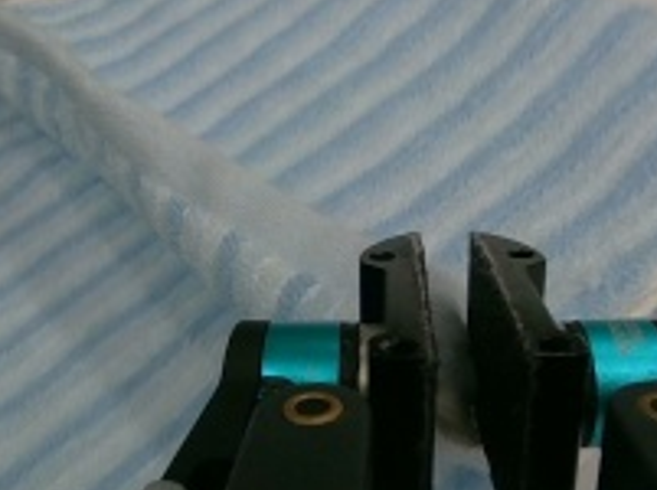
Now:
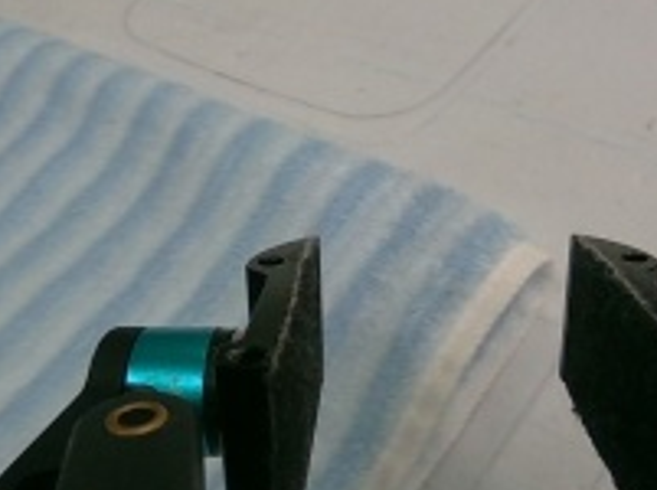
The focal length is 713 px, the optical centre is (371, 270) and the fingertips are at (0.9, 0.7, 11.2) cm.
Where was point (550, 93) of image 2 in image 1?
out of view
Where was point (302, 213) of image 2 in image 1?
[630, 59]
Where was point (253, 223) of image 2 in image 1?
[580, 65]
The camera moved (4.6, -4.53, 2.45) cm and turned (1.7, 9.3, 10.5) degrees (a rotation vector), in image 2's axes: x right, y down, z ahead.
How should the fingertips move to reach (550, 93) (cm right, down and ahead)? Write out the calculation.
Match in image 1: out of view, so can't triangulate
Estimated depth ≈ 21.0 cm
Right of the camera = (x − centre x) × depth / focal length = (550 − 371) × 21.0 / 713 = 5.3 cm
Down from the camera = (y − centre y) × depth / focal length = (93 − 270) × 21.0 / 713 = -5.2 cm
Offset = (right, down, depth) − fingertips = (5.3, -5.2, 21.0) − (0.9, 0.7, 11.2) = (4.4, -5.9, 9.8) cm
Between the fingers? no
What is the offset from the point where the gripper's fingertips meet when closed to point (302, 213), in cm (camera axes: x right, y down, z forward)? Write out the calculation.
Match in image 1: (630, 59)
Lens distortion: small
Corrected for the turn = (630, 59) rotated by (-1.7, -9.3, -10.5) degrees = (466, 58)
Parallax in x = 466 − 302 = 164 px
Pixels from centre = 466 − 371 = 95 px
Depth = (focal length × move right − pixels from centre × move ahead) / parallax = (713 × 4.6 − 95 × 2.45) / 164 = (3279.8 − 232.75) / 164 = 3047.05 / 164 = 18.6 cm
Right of the camera = (x − centre x) × depth / focal length = (302 − 371) × 18.6 / 713 = -1.8 cm
Down from the camera = (y − centre y) × depth / focal length = (213 − 270) × 18.6 / 713 = -1.5 cm
Offset = (right, down, depth) − fingertips = (-1.8, -1.5, 18.6) − (0.9, 0.7, 11.2) = (-2.7, -2.2, 7.4) cm
Between the fingers? no
